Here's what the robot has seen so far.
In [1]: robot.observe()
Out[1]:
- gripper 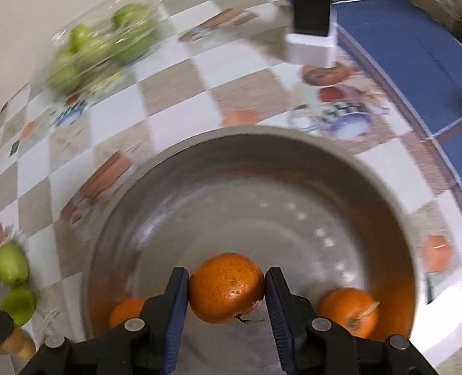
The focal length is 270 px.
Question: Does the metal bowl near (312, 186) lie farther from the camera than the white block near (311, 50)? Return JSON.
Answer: {"result": false}

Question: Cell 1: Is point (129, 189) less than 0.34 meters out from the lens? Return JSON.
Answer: {"result": true}

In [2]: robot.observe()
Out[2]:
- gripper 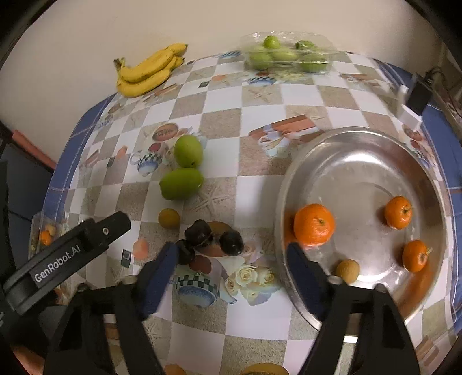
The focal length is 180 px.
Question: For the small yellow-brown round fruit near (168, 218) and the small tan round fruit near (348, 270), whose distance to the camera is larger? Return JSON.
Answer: {"result": "small yellow-brown round fruit"}

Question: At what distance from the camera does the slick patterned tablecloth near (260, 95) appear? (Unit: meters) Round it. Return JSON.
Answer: {"result_m": 0.26}

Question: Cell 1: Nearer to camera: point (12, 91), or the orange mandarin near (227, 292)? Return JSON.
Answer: {"result": "orange mandarin near (227, 292)"}

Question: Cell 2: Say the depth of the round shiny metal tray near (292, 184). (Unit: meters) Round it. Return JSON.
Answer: {"result_m": 0.16}

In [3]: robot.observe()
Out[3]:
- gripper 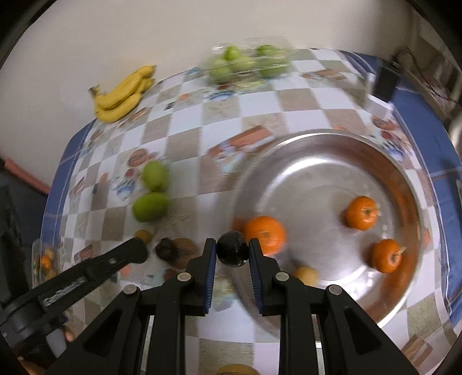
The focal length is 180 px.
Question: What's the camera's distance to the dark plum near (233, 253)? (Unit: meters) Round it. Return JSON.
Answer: {"result_m": 0.12}

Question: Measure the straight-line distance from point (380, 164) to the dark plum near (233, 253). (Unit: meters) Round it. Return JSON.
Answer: {"result_m": 0.20}

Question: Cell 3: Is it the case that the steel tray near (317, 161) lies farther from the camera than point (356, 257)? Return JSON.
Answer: {"result": true}

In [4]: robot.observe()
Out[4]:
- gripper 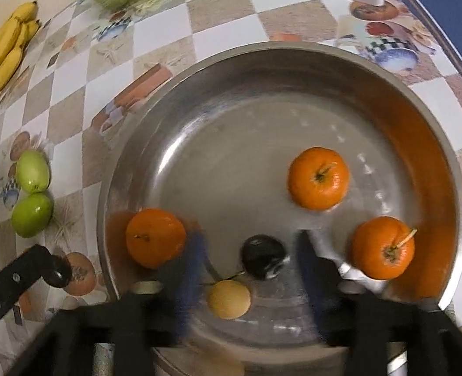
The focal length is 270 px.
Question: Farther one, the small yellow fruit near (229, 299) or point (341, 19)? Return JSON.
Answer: {"result": "point (341, 19)"}

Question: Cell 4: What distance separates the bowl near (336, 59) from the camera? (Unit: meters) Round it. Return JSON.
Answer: {"result_m": 0.16}

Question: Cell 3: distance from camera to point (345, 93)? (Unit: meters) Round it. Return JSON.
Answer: {"result_m": 0.23}

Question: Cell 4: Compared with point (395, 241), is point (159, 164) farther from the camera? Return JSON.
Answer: {"result": true}

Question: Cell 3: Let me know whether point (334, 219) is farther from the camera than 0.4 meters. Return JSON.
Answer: {"result": false}

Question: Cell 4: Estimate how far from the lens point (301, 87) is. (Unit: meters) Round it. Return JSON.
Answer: {"result_m": 0.18}

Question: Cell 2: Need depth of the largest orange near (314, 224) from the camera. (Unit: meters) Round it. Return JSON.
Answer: {"result_m": 0.14}

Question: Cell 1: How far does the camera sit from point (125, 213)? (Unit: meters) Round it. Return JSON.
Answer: {"result_m": 0.19}

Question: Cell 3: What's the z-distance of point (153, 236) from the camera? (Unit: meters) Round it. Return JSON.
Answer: {"result_m": 0.23}

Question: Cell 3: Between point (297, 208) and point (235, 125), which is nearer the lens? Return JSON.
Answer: {"result": "point (297, 208)"}

